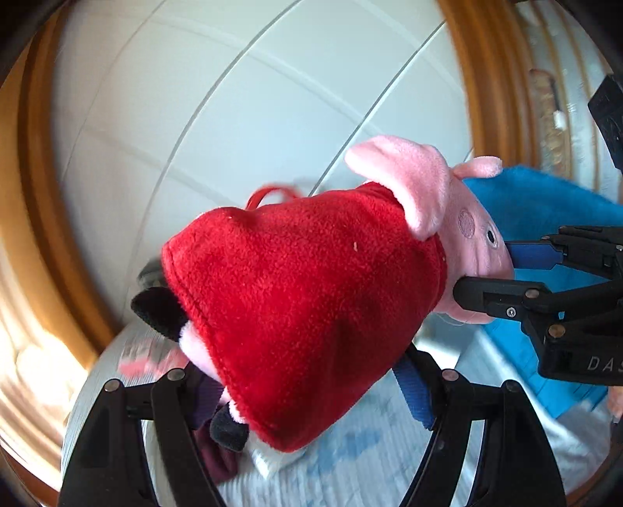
From where the picture was taken, pixel <234, 85> is about 51.4 cm away.
From the viewpoint of this photo, pixel <417, 133> is 66.9 cm away.
Pixel <263, 419> has a depth from the camera of 5.0 cm.
As the crow flies, pixel <417, 133> to pixel <263, 419> is 87.0 cm.
From where the picture was taken, pixel <124, 334> is about 61.7 cm away.
